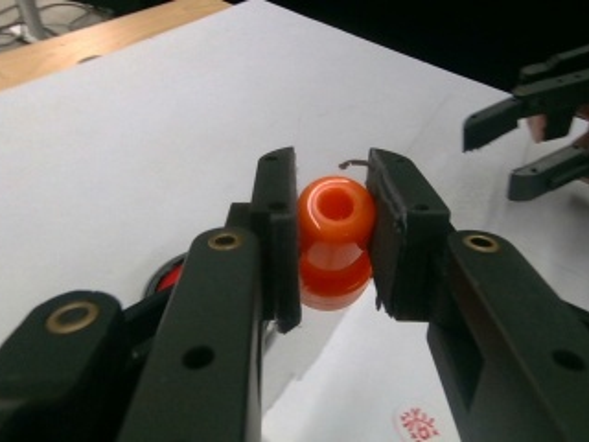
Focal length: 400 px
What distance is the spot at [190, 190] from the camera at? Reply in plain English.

The distance between the camera and the spot at [190, 190] comes out to 0.275 m.

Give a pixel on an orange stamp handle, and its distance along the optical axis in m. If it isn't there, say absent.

[334, 242], 0.097 m

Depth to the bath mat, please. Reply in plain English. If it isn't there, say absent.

absent

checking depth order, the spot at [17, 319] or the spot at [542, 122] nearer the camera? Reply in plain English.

Measured from the camera, the closer of the spot at [17, 319] and the spot at [542, 122] is the spot at [17, 319].

